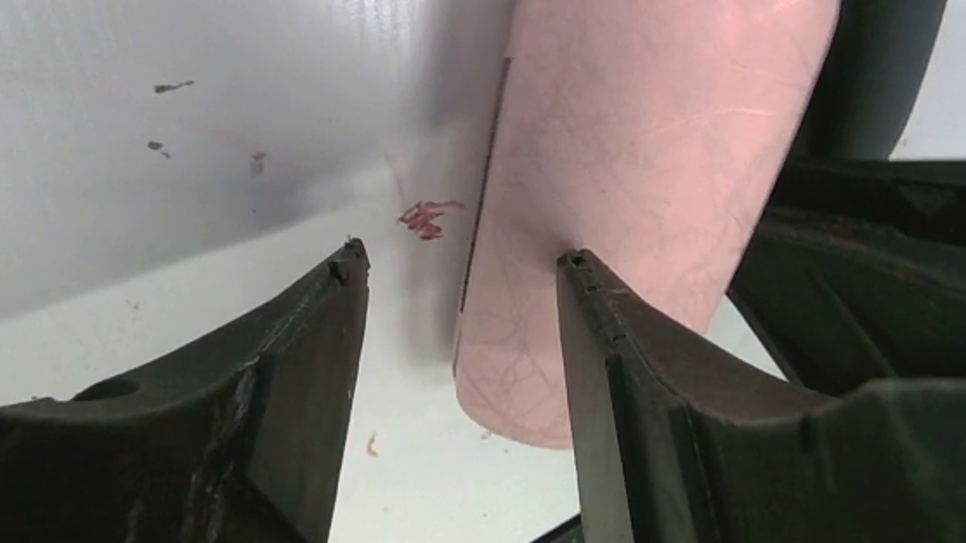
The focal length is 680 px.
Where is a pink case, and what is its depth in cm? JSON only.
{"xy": [677, 4], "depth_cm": 12.5}
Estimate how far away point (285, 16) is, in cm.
13.0
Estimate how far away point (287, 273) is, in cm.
16.4
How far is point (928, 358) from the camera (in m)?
0.149
